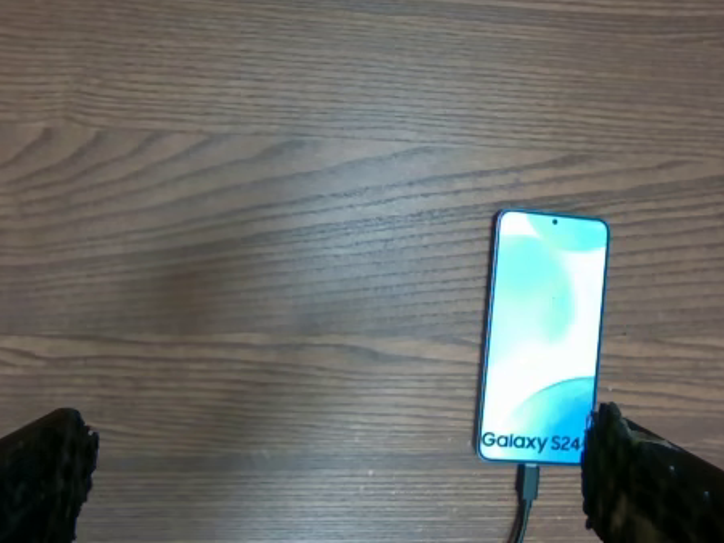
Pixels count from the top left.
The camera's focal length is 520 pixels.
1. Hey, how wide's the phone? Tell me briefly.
The phone: about 75 millimeters.
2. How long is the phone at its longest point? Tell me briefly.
158 millimeters.
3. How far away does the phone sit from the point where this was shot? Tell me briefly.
I'd say 329 millimeters.
